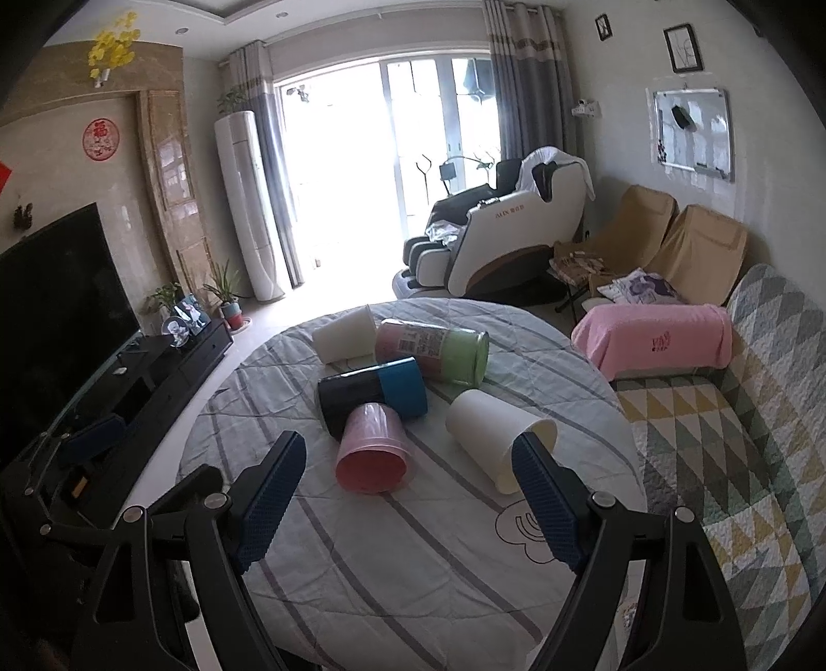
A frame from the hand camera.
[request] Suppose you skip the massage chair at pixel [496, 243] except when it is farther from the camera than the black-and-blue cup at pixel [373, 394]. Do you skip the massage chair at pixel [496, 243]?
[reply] no
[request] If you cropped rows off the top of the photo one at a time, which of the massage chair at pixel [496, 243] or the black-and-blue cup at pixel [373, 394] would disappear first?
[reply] the massage chair
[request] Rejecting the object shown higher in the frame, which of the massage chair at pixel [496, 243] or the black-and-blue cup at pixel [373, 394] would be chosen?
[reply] the black-and-blue cup
